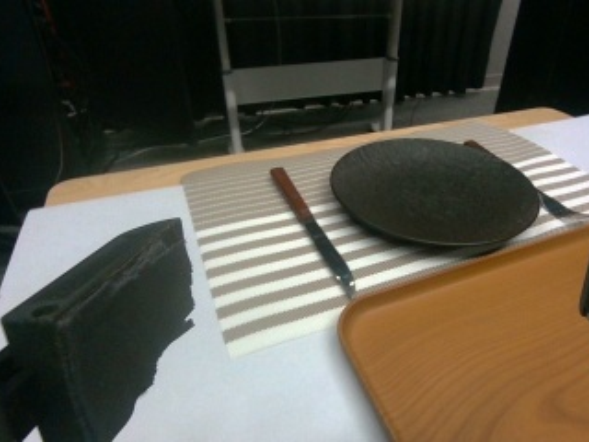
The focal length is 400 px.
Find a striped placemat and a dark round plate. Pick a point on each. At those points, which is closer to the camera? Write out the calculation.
Striped placemat: at (278, 295), depth ≈ 30.6 cm
Dark round plate: at (429, 190), depth ≈ 42.5 cm
Depths: 30.6 < 42.5
Closer to the camera: striped placemat
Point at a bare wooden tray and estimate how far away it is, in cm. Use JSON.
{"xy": [481, 361], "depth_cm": 25.9}
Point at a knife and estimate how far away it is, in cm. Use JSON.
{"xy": [337, 266], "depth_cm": 33.1}
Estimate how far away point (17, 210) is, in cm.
120.6
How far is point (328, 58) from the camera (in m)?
2.073
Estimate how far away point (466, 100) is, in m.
2.572
